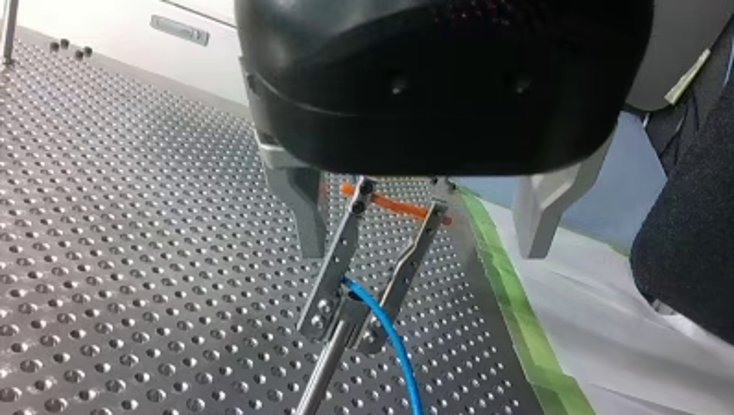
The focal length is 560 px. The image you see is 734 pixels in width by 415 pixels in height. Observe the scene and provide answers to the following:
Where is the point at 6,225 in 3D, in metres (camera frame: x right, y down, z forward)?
(-0.231, 0.012, 0.366)

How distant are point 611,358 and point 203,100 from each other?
0.580 metres

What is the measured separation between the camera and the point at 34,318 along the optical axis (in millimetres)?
303

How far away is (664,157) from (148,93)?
103.1 centimetres

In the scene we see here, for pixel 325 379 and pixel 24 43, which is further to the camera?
pixel 24 43

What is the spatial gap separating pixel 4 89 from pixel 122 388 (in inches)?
15.98

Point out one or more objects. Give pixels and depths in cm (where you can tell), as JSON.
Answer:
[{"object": "forked clip", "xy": [340, 279], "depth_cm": 19.1}, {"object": "blue cable", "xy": [395, 343]}]

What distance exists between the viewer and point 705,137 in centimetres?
78.8

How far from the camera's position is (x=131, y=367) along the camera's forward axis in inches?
11.68

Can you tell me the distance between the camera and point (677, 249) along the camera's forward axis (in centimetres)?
77.7

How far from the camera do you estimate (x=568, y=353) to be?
0.494 metres

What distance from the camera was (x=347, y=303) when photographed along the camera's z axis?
0.639ft

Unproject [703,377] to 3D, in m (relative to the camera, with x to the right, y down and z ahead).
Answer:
(0.353, 0.178, 0.578)

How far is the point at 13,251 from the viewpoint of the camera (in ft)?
1.148

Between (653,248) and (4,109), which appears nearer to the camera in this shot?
(4,109)

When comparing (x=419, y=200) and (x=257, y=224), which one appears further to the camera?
(x=419, y=200)

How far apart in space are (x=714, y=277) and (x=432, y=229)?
27.80 inches

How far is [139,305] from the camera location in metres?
0.348
